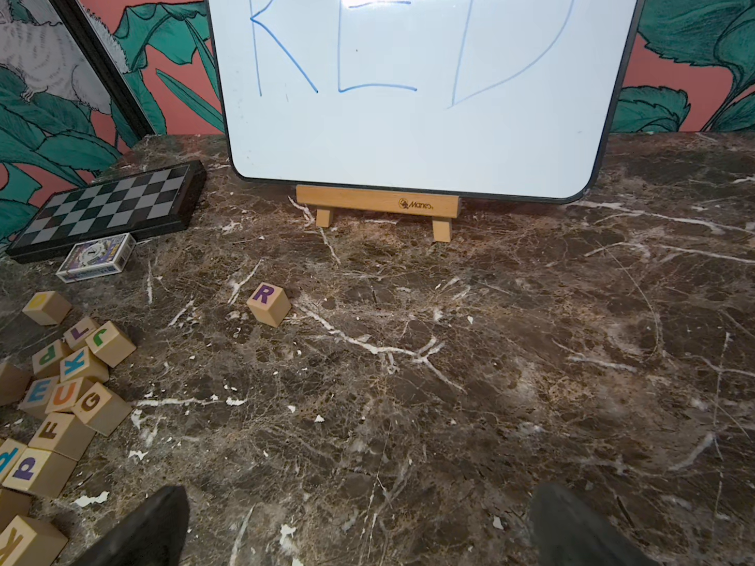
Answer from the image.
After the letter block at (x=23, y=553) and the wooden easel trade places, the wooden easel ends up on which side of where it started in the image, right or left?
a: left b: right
a: left
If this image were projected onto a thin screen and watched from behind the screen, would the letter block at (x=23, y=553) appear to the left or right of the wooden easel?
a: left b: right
b: right
